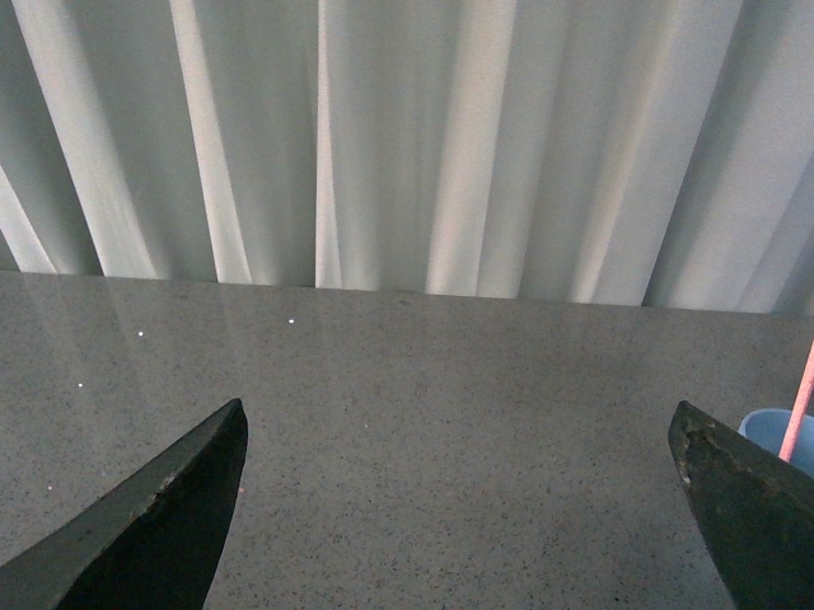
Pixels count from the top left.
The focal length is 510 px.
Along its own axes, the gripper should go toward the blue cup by 9.6 in right and 7.0 in down.
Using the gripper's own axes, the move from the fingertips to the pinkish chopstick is 8.9 in right, 5.7 in down and 5.9 in forward.
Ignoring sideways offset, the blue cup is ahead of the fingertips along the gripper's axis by 7.4 in.
